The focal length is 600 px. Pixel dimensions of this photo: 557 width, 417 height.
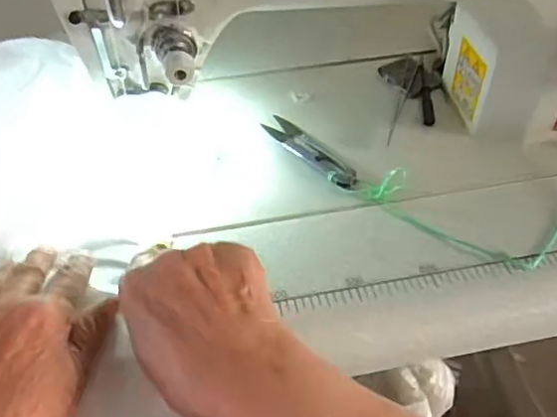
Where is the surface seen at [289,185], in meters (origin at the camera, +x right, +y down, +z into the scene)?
(0.008, -0.017, 0.436)

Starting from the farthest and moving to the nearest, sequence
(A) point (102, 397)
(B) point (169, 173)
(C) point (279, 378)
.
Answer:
1. (B) point (169, 173)
2. (A) point (102, 397)
3. (C) point (279, 378)

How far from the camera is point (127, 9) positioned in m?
0.335

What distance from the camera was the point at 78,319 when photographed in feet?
1.090

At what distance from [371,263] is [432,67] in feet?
0.744

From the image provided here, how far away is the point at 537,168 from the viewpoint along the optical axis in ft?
1.444

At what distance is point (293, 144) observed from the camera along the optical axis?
1.514ft

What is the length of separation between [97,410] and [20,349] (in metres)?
0.061

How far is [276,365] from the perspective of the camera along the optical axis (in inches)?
10.85

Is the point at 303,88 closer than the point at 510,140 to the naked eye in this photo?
No

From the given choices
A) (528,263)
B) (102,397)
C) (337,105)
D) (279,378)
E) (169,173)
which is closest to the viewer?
(279,378)

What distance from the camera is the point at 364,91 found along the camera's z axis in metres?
0.506

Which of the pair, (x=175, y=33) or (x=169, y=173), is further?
(x=169, y=173)

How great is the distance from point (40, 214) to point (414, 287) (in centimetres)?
24.2

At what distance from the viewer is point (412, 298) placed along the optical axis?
36.8cm

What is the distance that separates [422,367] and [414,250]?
17.2 cm

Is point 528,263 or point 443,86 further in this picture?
point 443,86

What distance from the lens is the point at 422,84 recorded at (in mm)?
502

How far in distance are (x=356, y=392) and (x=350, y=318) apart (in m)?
0.098

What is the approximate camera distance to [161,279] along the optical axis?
307mm

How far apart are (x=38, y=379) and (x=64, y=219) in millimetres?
130

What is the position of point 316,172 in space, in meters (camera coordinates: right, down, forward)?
(0.028, -0.027, 0.441)

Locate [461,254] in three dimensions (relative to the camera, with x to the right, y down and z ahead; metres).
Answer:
(0.120, 0.030, 0.391)
